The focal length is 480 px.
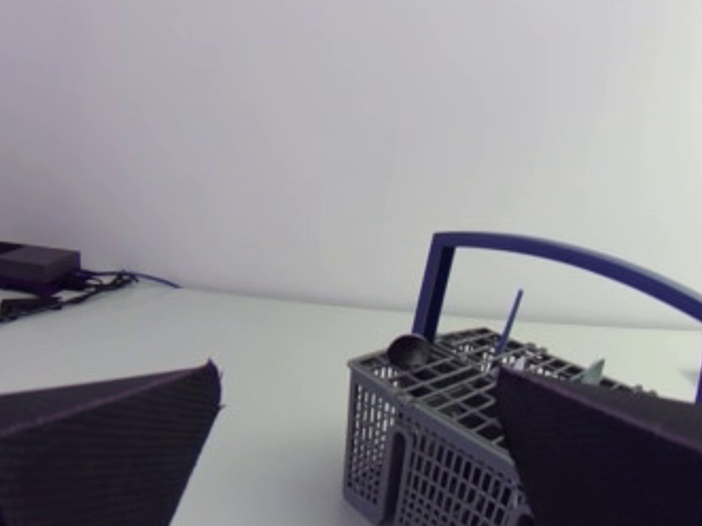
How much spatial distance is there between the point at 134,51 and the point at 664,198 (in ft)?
3.291

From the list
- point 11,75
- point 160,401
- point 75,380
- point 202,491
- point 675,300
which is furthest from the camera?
point 11,75

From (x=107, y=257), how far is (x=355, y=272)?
1.536 ft

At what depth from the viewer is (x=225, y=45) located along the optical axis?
733 mm

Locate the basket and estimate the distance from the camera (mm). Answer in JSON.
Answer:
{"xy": [476, 471], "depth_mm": 239}

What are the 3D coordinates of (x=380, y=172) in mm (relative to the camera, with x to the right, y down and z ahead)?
(48, -146, 771)

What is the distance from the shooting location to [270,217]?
795 millimetres

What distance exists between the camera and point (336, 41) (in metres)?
0.725

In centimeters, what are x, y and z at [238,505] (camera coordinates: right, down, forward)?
(-8.6, 18.3, 32.3)

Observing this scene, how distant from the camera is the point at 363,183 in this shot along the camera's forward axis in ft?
2.545

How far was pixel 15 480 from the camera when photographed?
0.042 m

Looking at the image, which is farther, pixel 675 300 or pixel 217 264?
pixel 217 264

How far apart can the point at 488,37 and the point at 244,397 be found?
65.7 cm

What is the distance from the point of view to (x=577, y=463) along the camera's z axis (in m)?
0.061

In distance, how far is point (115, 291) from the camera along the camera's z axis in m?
0.766

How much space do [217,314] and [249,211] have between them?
187 millimetres

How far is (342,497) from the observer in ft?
1.135

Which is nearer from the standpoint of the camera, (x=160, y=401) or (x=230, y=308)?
(x=160, y=401)
